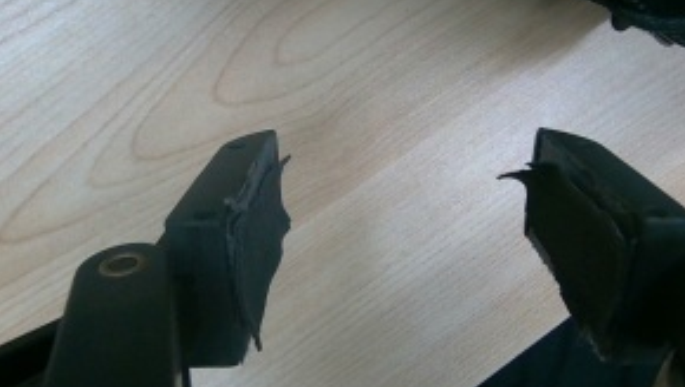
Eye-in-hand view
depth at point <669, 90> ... 0.174 meters
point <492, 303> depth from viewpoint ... 0.177 meters
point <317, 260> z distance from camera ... 0.168 meters
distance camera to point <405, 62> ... 0.163 meters
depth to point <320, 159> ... 0.164 meters
